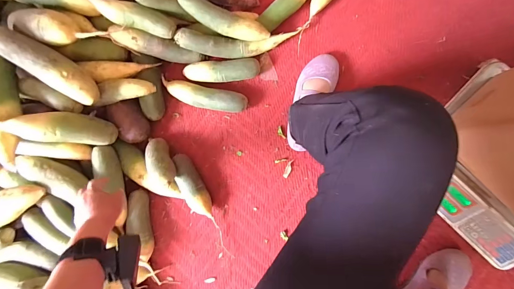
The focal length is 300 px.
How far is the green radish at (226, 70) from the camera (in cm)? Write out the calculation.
Edges: (183, 73), (260, 68)
Actual size ~ 19.4 cm
Size in pixels = sqrt((260 - 183)**2 + (73 - 68)**2) = 77 px
Distance = focal length * actual size / size in pixels = 300 * 19.4 / 77 = 75.6 cm
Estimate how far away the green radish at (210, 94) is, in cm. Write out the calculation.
Edges: (164, 86), (247, 104)
Actual size ~ 21.2 cm
Size in pixels = sqrt((247 - 164)**2 + (104 - 86)**2) = 85 px
Distance = focal length * actual size / size in pixels = 300 * 21.2 / 85 = 74.8 cm
